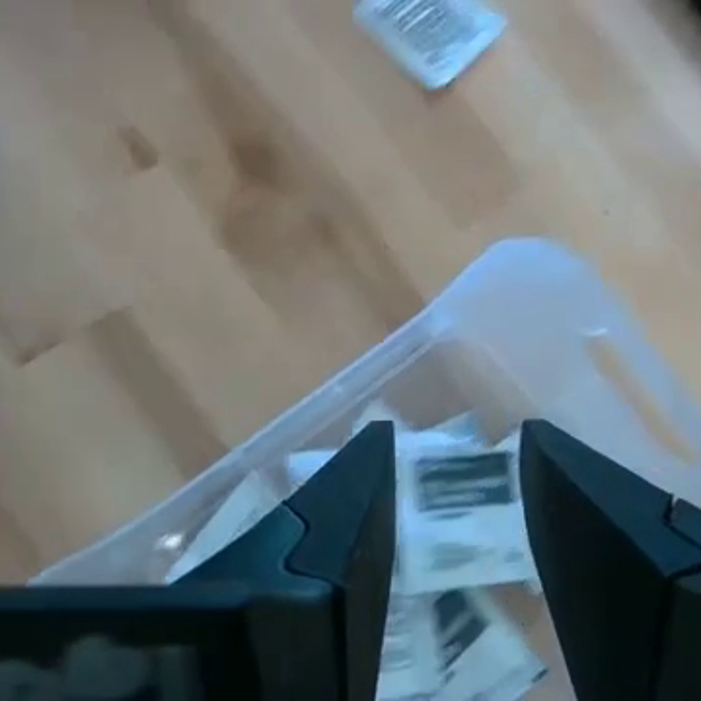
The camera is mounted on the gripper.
The forward offset of the pale white packet seen at 435,32 from the gripper's fingertips along the approach axis is 9.3 in.
To face the pale white packet seen at 435,32 head-on, the arm should shift in its camera frame up.
